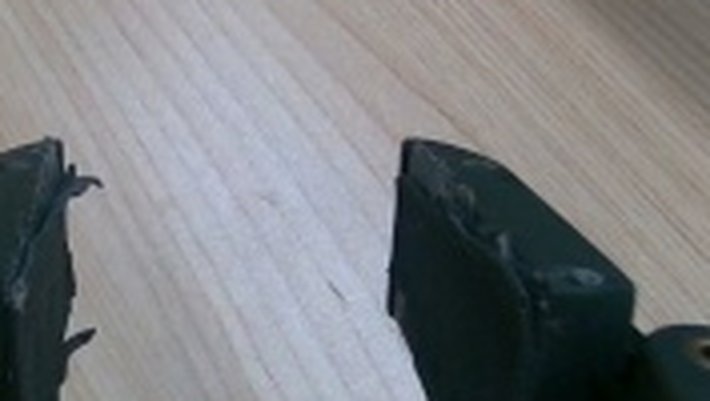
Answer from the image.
How far back from the lens is pixel 286,314 (inches)? Use a full sentence.
Answer:
The z-distance from the camera to pixel 286,314 is 7.1 inches.
Pixel 250,174 is how far from the camera (inches)? Use a full sentence.
Answer:
The depth of pixel 250,174 is 7.6 inches.
Is pixel 242,6 less than 5.2 inches from the camera?
Answer:
no
please estimate depth for pixel 587,22
Give it in inches. Use a full sentence.
Answer:
Measured from the camera, pixel 587,22 is 8.7 inches away.
20 inches: is pixel 278,14 farther than that from the camera?
Answer:
no
